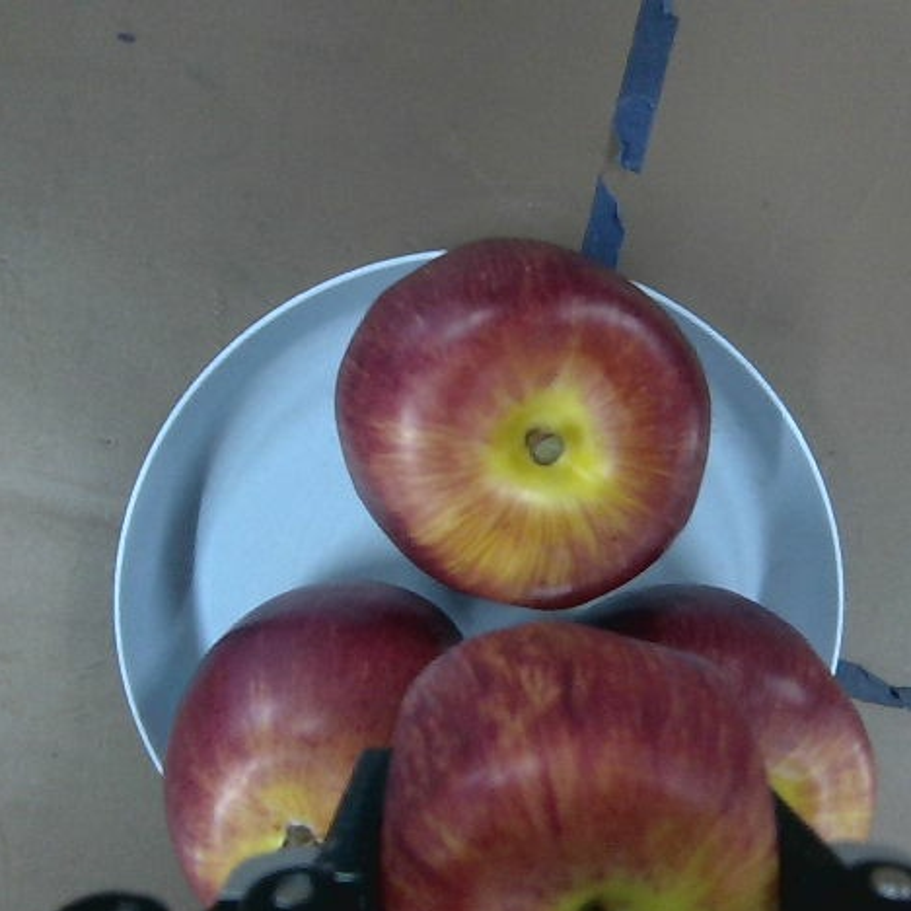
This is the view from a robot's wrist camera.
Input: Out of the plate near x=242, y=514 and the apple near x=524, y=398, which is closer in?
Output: The apple
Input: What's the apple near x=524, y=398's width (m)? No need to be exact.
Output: 0.07 m
